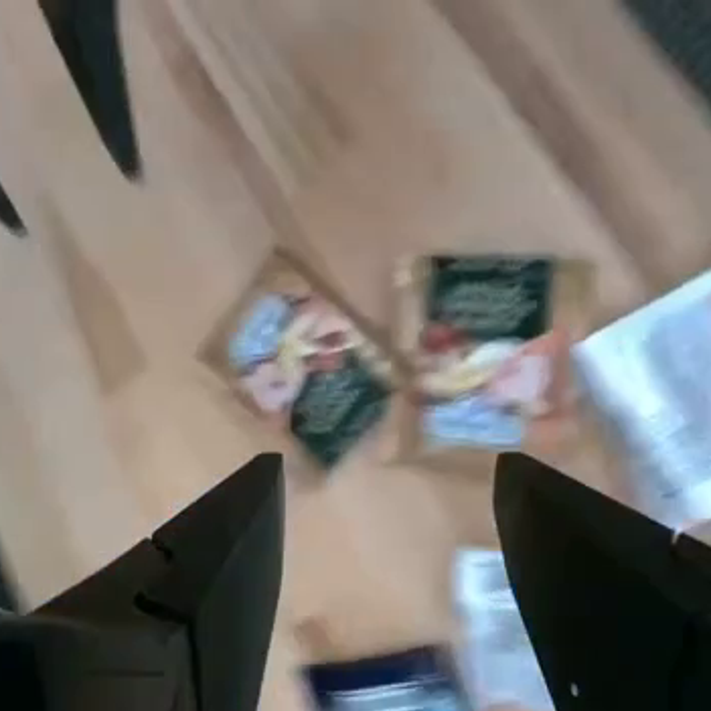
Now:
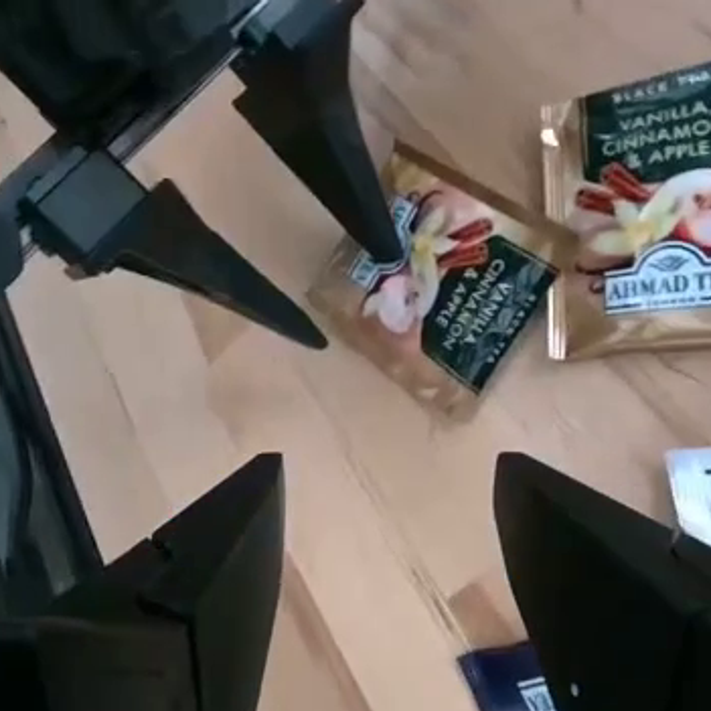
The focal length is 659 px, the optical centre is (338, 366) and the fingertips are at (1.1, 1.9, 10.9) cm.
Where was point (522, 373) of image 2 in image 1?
[363, 464]
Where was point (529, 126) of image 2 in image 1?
[389, 266]
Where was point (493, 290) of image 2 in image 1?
[346, 394]
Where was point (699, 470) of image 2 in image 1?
[474, 563]
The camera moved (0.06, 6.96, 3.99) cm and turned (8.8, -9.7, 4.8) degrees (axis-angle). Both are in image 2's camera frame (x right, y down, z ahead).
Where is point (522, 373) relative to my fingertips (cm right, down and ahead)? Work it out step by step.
Same point in image 1: (363, 464)
Lens distortion: small
With the camera's turn undone = (363, 464) rotated by (-8.8, 9.7, -4.8) degrees = (493, 567)
Parallax in y = 567 - 373 = 194 px
Pixels from centre = 567 - 366 = 201 px
Depth = (focal length * move down - pixels from centre * move ahead) / parallax = (659 * 6.96 - 201 * 3.99) / 194 = (4586.64 - 801.99) / 194 = 3784.65 / 194 = 19.5 cm
Right of the camera = (x - centre x) * depth / focal length = (522 - 338) * 19.5 / 659 = 5.4 cm
Down from the camera = (y - centre y) * depth / focal length = (373 - 366) * 19.5 / 659 = 0.2 cm
Offset = (right, down, depth) - fingertips = (5.4, 0.2, 19.5) - (1.1, 1.9, 10.9) = (4.3, -1.7, 8.6) cm
Between the fingers? no
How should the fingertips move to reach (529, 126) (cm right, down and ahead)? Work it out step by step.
Same point in image 1: (389, 266)
Lens distortion: small
With the camera's turn undone = (389, 266) rotated by (-8.8, 9.7, -4.8) degrees = (498, 358)
Parallax in y = 358 - 126 = 232 px
Pixels from centre = 358 - 366 = -8 px
Depth = (focal length * move down - pixels from centre * move ahead) / parallax = (659 * 6.96 - (-8) * 3.99) / 232 = (4586.64 - (-31.92)) / 232 = 4618.56 / 232 = 19.9 cm
Right of the camera = (x - centre x) * depth / focal length = (529 - 338) * 19.9 / 659 = 5.8 cm
Down from the camera = (y - centre y) * depth / focal length = (126 - 366) * 19.9 / 659 = -7.2 cm
Offset = (right, down, depth) - fingertips = (5.8, -7.2, 19.9) - (1.1, 1.9, 10.9) = (4.7, -9.1, 9.0) cm
Between the fingers? no
